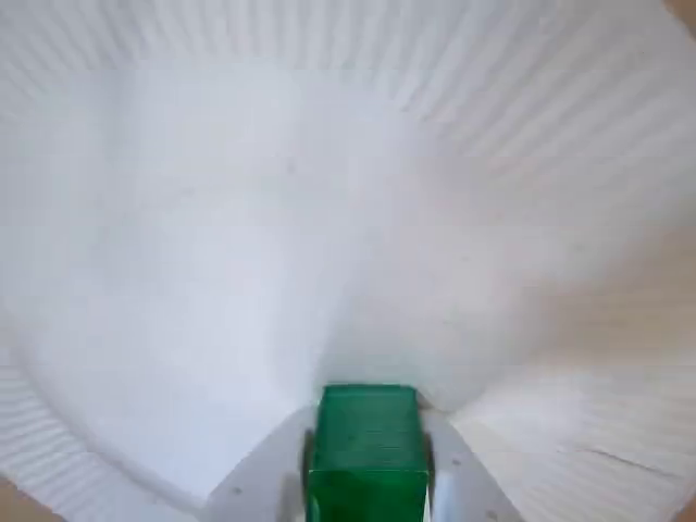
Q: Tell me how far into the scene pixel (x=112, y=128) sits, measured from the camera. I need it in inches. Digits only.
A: 3.0
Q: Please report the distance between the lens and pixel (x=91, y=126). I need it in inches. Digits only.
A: 3.1
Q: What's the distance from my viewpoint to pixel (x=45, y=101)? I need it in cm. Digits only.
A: 7.6
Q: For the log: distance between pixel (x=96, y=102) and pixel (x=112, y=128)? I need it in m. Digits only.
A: 0.005
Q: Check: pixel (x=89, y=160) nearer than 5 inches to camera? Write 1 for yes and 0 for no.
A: 1
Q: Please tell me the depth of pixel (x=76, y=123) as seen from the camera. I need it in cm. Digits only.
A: 7.8
